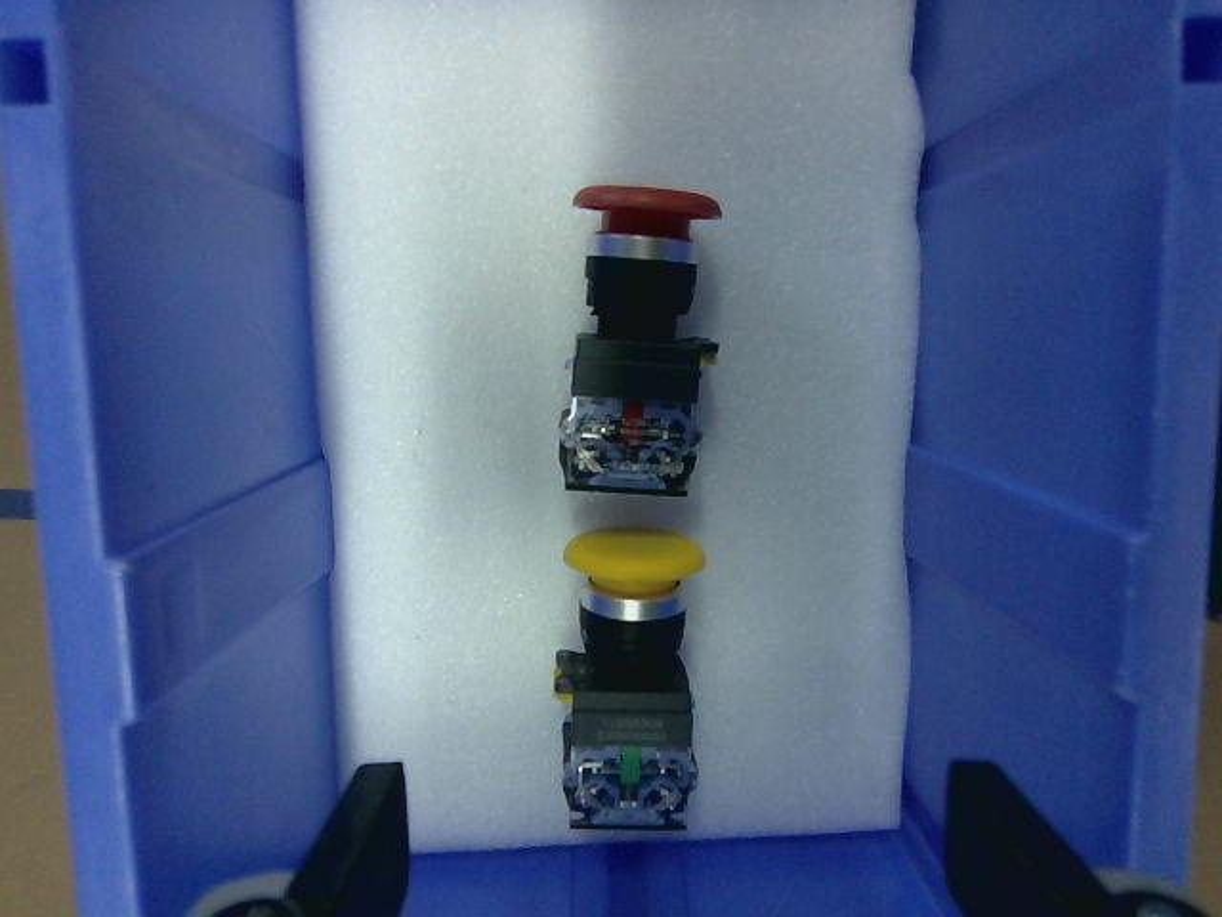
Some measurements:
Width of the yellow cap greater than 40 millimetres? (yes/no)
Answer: no
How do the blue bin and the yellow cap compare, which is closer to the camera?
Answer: the blue bin
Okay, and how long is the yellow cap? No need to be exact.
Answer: 37 millimetres
